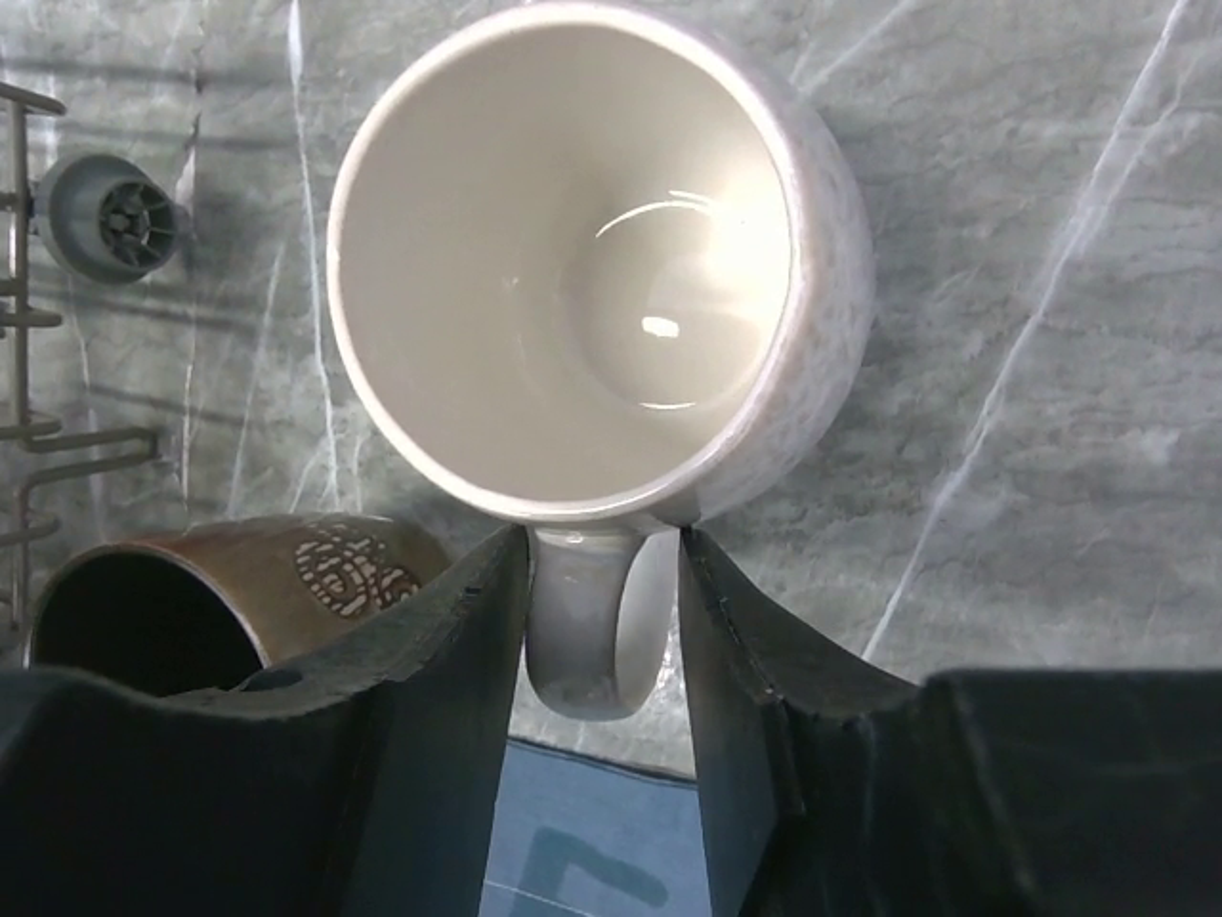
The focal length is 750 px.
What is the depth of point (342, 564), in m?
0.17
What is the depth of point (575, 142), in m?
0.14
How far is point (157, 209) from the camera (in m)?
0.22
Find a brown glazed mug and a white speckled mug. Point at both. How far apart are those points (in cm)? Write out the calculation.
Brown glazed mug: at (193, 610), depth ≈ 17.9 cm
White speckled mug: at (600, 262), depth ≈ 16.8 cm
Offset across the image ≈ 12.7 cm
Depth offset = 17.9 - 16.8 = 1.1 cm
Straight-line distance = √(offset across the image² + depth offset²) = √(12.7² + 1.1²) = 12.7 cm
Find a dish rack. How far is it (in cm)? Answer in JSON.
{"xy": [125, 243], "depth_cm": 21.0}
